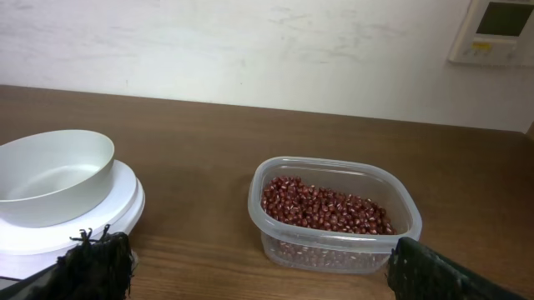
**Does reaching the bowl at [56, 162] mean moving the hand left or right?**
It's left for the bowl at [56, 162].

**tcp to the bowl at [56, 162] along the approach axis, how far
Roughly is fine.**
0.20 meters from the fingertips.

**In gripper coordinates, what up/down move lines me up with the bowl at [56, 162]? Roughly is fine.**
It's 0.07 meters down in the gripper's frame.

